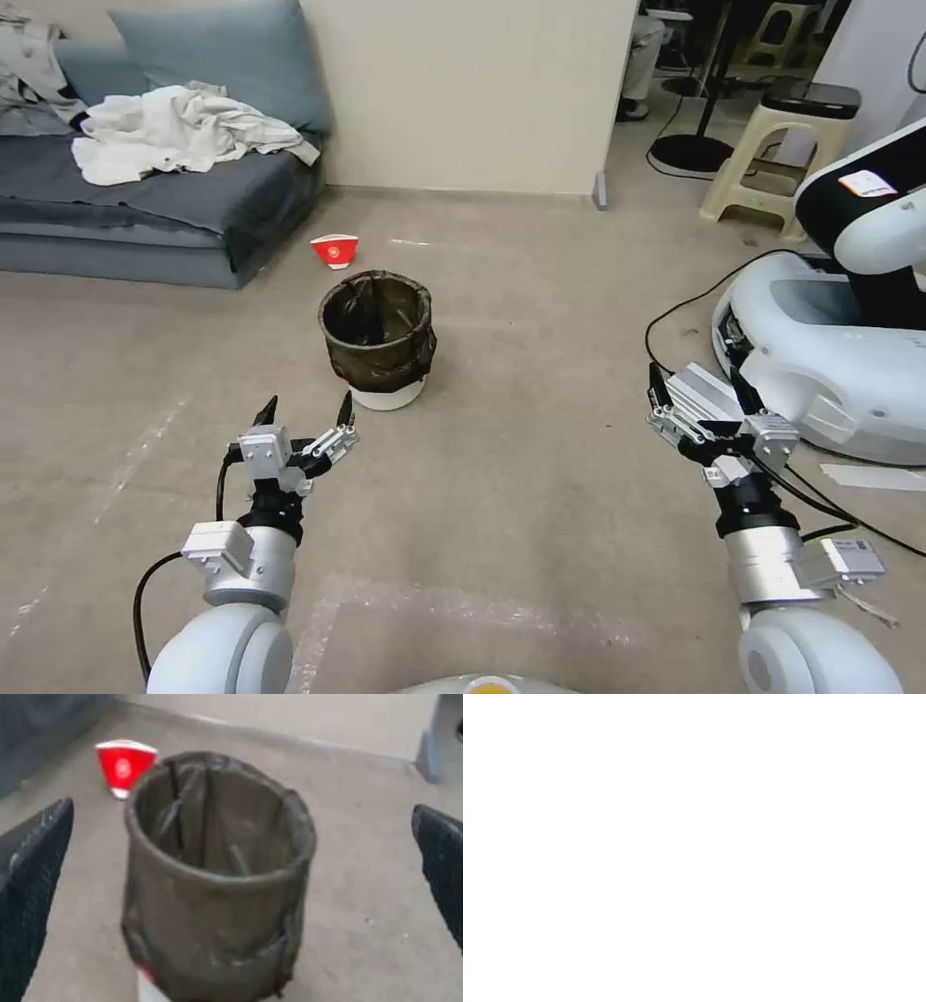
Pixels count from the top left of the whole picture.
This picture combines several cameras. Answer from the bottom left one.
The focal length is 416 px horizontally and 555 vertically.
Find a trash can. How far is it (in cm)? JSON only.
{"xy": [216, 902], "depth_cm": 44.6}
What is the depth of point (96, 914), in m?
0.77
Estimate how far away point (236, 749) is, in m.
1.43
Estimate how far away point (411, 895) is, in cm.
92.9
